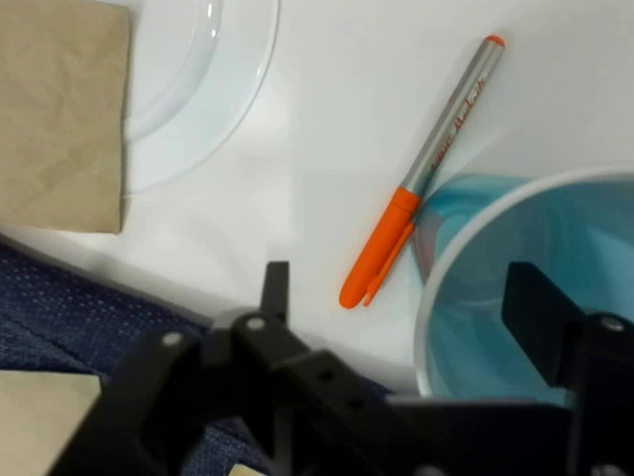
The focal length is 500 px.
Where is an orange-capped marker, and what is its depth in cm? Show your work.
Location: (423, 167)
Edges: (348, 308), (502, 39)
Apparent size = sqrt((502 - 348)^2 + (308 - 39)^2) = 310 px
Physical size ≈ 14.1 cm
Distance from the camera = focal length * physical size / apparent size = 500 * 14.1 / 310 = 22.7 cm
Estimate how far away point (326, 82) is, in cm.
23.0
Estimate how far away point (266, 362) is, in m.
0.103
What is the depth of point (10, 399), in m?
0.269
